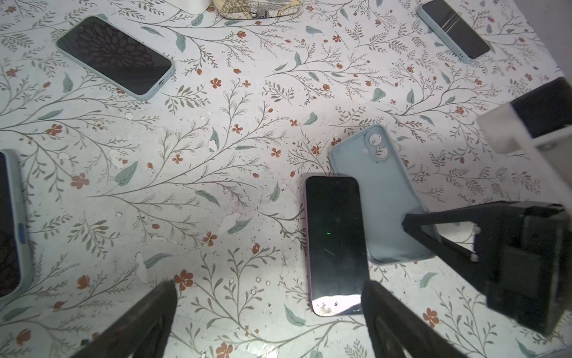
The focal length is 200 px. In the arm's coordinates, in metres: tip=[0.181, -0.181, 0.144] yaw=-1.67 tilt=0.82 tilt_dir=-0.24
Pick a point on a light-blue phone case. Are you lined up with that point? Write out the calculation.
Light-blue phone case: pixel (364, 158)
Going straight down, the gripper lands at: (255, 269)
Offset right in the image ≈ 0.137 m
Offset up in the image ≈ 0.122 m
Image right, in the arm's axes = (cos(yaw), sin(yaw)) = (cos(-1.67), sin(-1.67)) = (-0.099, -0.995)
Image up, in the arm's axes = (-sin(yaw), cos(yaw)) = (0.995, -0.099)
Move = offset right · image right + offset up · image up = 0.137 · (-0.099, -0.995) + 0.122 · (0.995, -0.099) = (0.108, -0.148) m
Goal = tip + move = (0.181, -0.181) + (0.108, -0.148) = (0.289, -0.329) m
Distance to move = √(0.108² + (-0.148)²) = 0.183 m
Lined up (within 0.02 m)? 0.183 ≥ 0.02, so no
